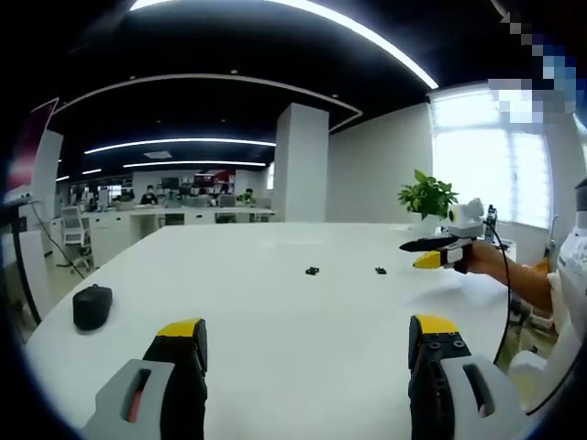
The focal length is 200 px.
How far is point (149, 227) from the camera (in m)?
2.227
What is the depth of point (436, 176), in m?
2.064
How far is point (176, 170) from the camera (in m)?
4.781
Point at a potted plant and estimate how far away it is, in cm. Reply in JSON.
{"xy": [426, 195], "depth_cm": 89.1}
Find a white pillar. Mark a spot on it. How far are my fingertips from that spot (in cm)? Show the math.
Where the fingertips would meet: pixel (298, 306), depth ≈ 12.4 cm
White pillar: pixel (301, 165), depth ≈ 291.7 cm
Forward = object depth − fingertip depth = 291.7 − 12.4 = 279.3 cm
Right of the fingertips ≈ -1.2 cm
Down from the fingertips ≈ -107.8 cm
Distance = √(forward² + right² + down²) = √(279.3² + (-1.2)² + (-107.8)²) = 299.4 cm
